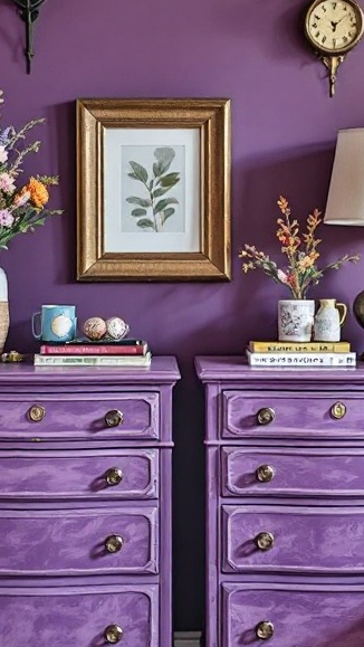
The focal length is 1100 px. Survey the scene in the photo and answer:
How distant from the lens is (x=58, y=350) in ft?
10.1

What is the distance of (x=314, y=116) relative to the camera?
11.1 ft

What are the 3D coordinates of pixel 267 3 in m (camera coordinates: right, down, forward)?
(0.26, -0.98, 3.37)

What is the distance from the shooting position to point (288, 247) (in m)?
3.26

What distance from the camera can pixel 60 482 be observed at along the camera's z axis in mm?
2946

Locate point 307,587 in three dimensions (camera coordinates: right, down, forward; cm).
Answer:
(34, 70, 296)

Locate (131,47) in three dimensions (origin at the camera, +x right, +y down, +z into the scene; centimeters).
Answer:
(-16, -85, 337)

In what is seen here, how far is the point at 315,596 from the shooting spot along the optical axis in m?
2.96

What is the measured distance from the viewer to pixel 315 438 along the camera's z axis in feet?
9.70

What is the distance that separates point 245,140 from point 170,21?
16.9 inches

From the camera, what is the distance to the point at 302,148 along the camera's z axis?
3.40 metres

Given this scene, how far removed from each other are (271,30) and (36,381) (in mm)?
1332

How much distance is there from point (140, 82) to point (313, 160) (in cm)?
59

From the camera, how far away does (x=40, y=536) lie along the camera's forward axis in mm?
2942

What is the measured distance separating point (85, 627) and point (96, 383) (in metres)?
0.65

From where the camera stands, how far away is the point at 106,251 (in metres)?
3.40

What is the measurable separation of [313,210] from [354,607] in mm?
1197

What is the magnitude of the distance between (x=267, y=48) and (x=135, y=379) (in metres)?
1.16
